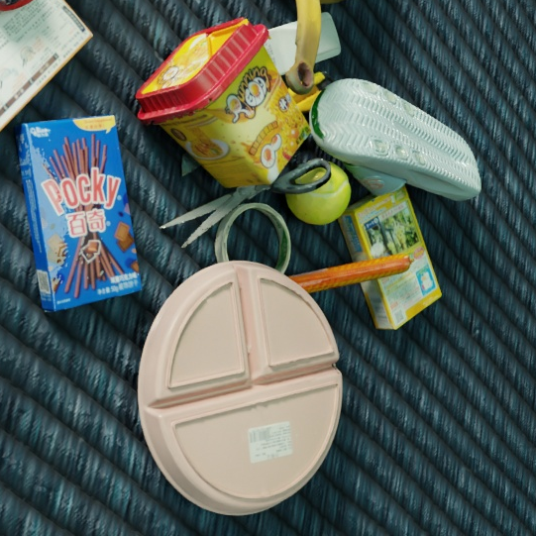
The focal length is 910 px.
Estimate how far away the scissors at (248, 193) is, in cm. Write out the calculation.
Edges: (166, 228), (324, 158)
Physical span across the view ~ 16.2 cm
Apparent span = sqrt((324 - 166)**2 + (228 - 158)**2) = 173 px
Depth = focal length * physical span / apparent span = 910 * 16.2 / 173 = 85.2 cm
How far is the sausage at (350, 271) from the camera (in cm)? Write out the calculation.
Edges: (298, 284), (412, 260)
Physical span across the view ~ 11.9 cm
Apparent span = sqrt((412 - 298)**2 + (284 - 260)**2) = 116 px
Depth = focal length * physical span / apparent span = 910 * 11.9 / 116 = 93.4 cm
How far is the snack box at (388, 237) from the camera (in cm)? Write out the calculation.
Edges: (368, 197), (410, 319)
Physical span across the view ~ 14.1 cm
Apparent span = sqrt((410 - 368)**2 + (319 - 197)**2) = 129 px
Depth = focal length * physical span / apparent span = 910 * 14.1 / 129 = 99.5 cm
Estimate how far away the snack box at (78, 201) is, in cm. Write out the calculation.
Edges: (62, 119), (91, 303)
Physical span across the view ~ 15.7 cm
Apparent span = sqrt((91 - 62)**2 + (303 - 119)**2) = 186 px
Depth = focal length * physical span / apparent span = 910 * 15.7 / 186 = 76.8 cm
